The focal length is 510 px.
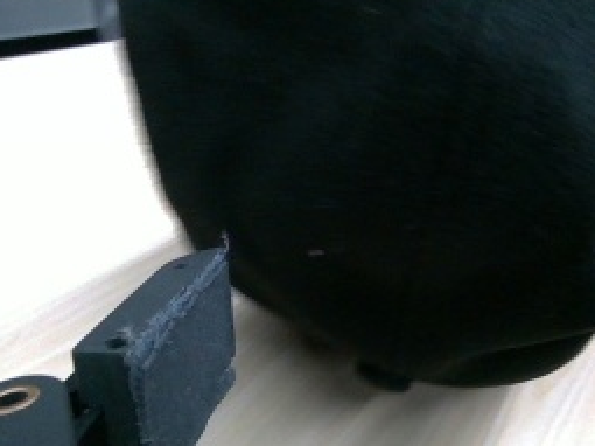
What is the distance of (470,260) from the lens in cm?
12.0

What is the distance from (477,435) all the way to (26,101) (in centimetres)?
42.1

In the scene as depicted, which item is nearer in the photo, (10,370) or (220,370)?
(220,370)

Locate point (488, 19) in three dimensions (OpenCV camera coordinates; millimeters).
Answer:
(39, -42, 100)

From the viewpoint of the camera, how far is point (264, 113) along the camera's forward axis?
0.14m

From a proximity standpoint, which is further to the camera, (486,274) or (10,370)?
(10,370)

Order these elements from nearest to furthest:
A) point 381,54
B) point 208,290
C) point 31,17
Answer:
point 208,290 < point 381,54 < point 31,17

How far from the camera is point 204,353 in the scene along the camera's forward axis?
0.289ft

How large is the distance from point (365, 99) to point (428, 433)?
173 mm

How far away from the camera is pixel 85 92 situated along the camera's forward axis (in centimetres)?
47.8

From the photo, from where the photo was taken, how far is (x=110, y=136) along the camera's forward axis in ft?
1.37

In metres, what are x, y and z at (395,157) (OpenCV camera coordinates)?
(0.023, -0.015, 0.116)

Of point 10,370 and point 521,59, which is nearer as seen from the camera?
point 521,59

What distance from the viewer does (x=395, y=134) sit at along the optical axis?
0.11m

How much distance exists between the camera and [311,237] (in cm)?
13.6

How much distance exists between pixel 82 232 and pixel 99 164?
0.08m

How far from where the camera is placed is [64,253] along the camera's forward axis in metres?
0.30

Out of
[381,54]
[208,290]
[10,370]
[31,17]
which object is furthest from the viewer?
[31,17]

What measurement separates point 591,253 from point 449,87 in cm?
4.9

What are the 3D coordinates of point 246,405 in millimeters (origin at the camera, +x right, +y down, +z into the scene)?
(-23, 83, 233)

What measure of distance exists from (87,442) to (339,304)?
0.287 feet

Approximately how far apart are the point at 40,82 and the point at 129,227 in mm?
229

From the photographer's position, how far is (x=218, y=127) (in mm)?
145
